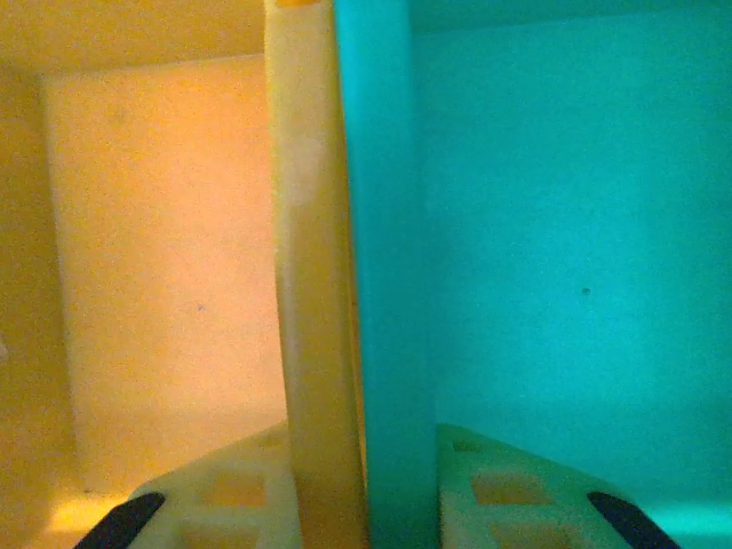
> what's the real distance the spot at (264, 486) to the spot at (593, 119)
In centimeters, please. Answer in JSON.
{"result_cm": 11.6}
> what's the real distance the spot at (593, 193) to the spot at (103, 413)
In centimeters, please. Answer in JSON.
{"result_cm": 16.5}
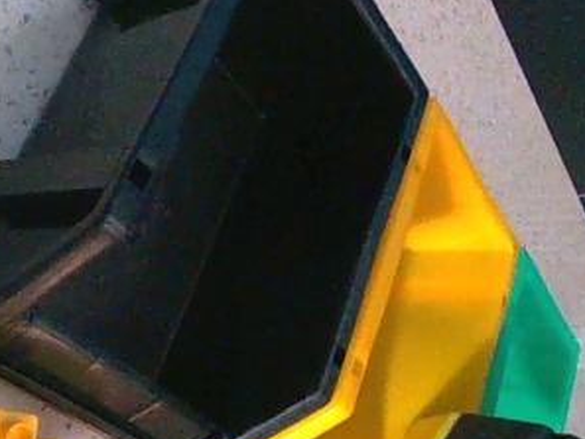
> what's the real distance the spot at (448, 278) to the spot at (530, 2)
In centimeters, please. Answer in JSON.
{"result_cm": 26.1}
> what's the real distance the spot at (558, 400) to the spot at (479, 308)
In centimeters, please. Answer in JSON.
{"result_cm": 11.0}
